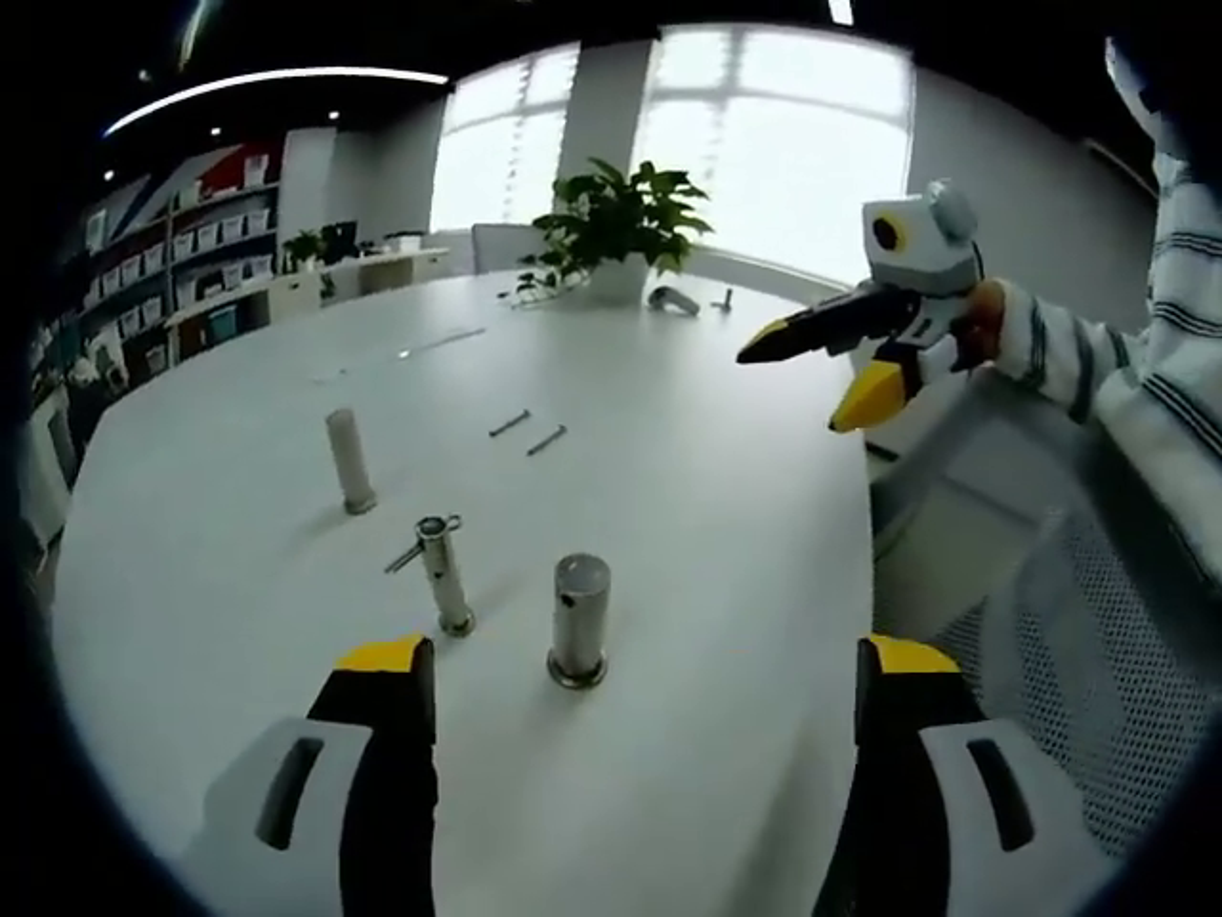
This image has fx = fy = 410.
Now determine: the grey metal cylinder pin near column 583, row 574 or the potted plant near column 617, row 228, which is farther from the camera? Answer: The potted plant
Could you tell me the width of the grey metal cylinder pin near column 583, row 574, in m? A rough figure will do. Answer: 0.02 meters
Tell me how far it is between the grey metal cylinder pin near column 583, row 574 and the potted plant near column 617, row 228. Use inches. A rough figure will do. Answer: 35 inches
